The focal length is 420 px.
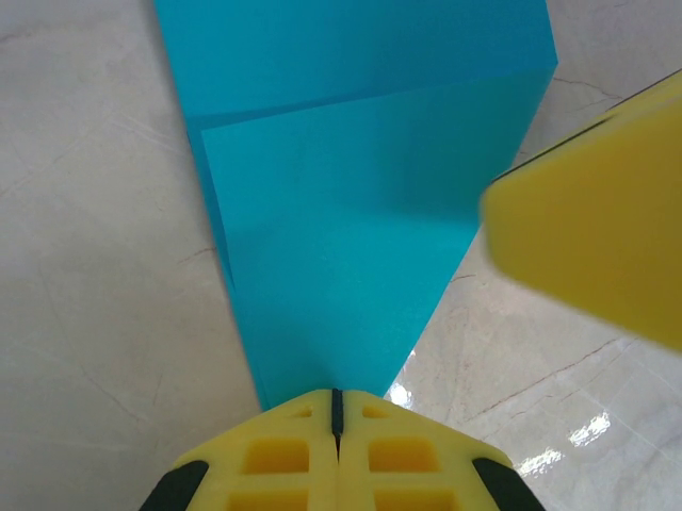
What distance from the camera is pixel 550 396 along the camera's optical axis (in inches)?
4.84

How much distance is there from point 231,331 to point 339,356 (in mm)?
25

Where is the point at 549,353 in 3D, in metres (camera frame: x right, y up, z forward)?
(0.063, -0.029, 0.122)

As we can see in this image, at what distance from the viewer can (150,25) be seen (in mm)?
78

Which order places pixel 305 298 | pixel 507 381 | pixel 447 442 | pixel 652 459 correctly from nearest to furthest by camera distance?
1. pixel 447 442
2. pixel 305 298
3. pixel 507 381
4. pixel 652 459

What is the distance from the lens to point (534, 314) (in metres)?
0.119

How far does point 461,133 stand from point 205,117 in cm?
6.3

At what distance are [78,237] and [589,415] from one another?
0.485 ft

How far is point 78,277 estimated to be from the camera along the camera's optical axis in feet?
0.247

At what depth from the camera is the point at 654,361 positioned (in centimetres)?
14.2

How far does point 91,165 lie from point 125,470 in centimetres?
5.8

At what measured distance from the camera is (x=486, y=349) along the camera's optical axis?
0.113 m

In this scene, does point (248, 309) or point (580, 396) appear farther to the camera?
point (580, 396)

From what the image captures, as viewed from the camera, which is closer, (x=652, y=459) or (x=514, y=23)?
(x=514, y=23)

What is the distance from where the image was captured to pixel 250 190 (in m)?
0.085

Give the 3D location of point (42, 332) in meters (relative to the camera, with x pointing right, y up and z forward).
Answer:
(-0.052, -0.013, 0.073)

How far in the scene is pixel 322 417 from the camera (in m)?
0.077

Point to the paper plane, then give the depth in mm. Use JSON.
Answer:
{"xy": [341, 203], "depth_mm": 93}
